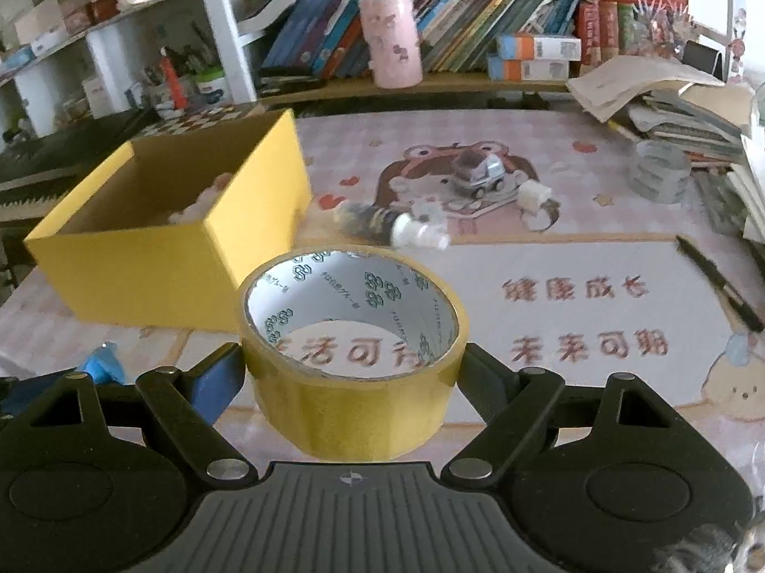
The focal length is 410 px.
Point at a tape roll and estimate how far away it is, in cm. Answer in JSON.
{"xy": [340, 418], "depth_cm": 10.1}
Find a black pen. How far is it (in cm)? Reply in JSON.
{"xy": [687, 248], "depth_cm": 30.9}
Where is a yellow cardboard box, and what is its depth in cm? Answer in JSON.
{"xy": [107, 248], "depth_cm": 29.8}
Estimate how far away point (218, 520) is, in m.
0.044
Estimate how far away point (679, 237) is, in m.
0.321
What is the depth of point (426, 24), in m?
0.645
